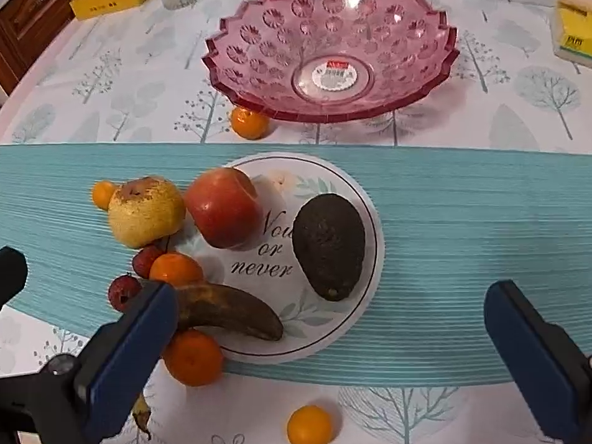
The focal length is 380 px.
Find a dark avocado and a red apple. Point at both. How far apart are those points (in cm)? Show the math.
Dark avocado: pixel (328, 232), depth ~ 27.7 cm
Red apple: pixel (221, 198), depth ~ 29.1 cm
Offset across the image ~ 8.8 cm
Depth offset = 29.1 - 27.7 = 1.4 cm
Total distance = sqrt(offset across the image**2 + depth offset**2) = sqrt(8.8**2 + 1.4**2) = 8.9 cm
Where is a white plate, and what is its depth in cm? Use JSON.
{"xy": [286, 179], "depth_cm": 36.8}
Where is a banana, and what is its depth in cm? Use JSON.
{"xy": [203, 303], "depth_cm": 25.5}
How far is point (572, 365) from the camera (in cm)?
6.6
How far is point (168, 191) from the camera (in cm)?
30.5
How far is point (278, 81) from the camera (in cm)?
43.8
